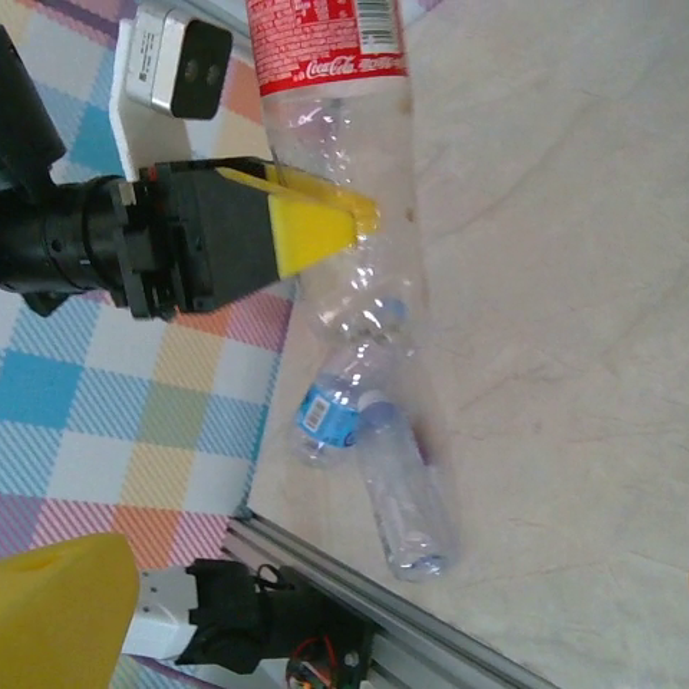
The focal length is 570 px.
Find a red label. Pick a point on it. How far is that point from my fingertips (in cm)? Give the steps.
Where the fingertips would meet: pixel (411, 559), depth ≈ 9.3 cm
Red label: pixel (309, 42), depth ≈ 22.1 cm
Ahead = object depth - fingertip depth = 22.1 - 9.3 = 12.8 cm
Right of the fingertips ≈ -3.8 cm
Down from the fingertips ≈ -15.5 cm
Distance = √(ahead² + right² + down²) = √(12.8² + (-3.8)² + (-15.5)²) = 20.5 cm
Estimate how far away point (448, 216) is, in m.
0.589
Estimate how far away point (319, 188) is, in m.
0.251
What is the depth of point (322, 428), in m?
0.574
